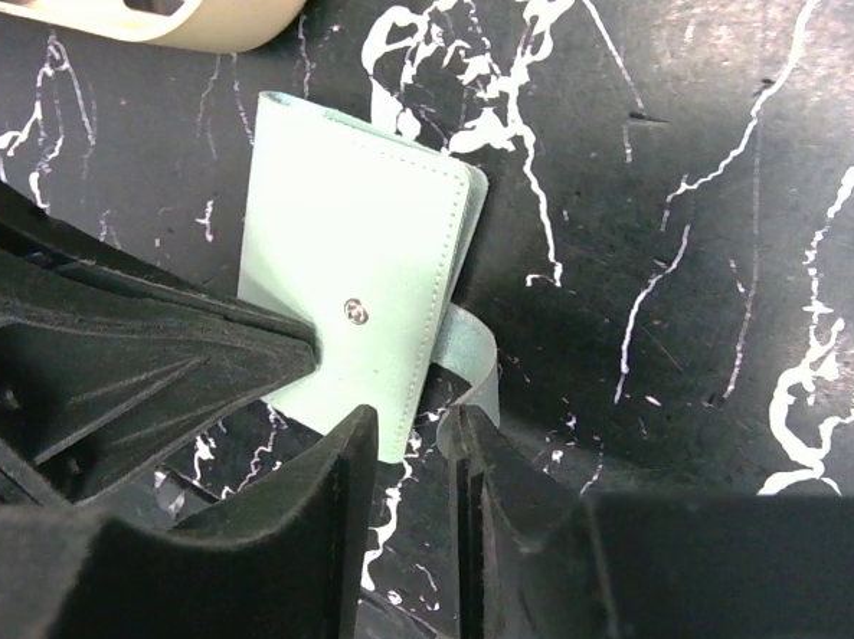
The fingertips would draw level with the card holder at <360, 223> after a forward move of 5.1cm.
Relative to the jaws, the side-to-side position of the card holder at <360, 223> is 1.5cm to the left.
